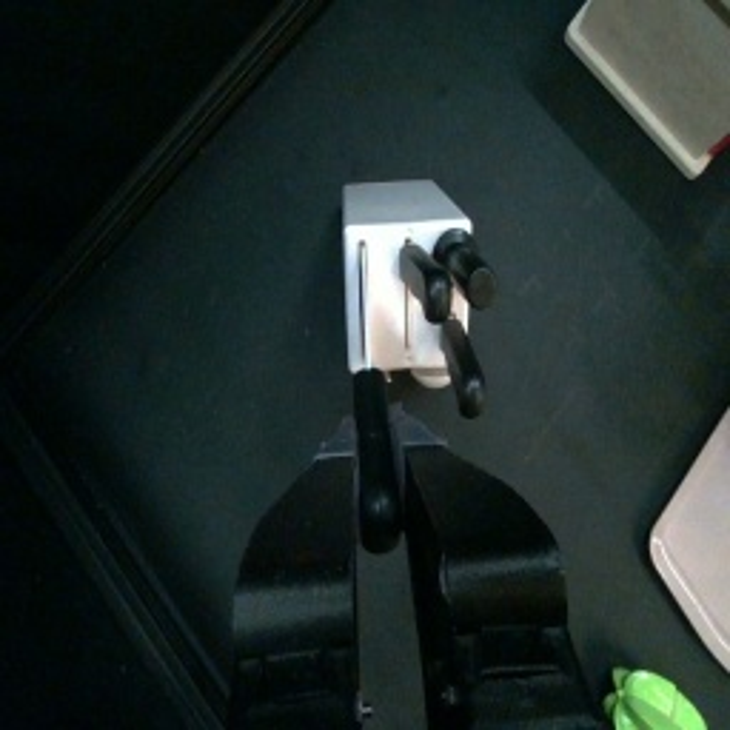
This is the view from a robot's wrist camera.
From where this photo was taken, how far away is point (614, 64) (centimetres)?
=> 36.9 centimetres
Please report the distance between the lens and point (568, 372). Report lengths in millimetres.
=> 357 millimetres
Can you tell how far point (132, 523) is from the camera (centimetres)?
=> 35.7 centimetres
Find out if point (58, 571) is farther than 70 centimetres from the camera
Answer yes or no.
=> No
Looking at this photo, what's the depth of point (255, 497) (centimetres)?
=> 35.6 centimetres
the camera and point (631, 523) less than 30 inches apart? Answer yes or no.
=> Yes
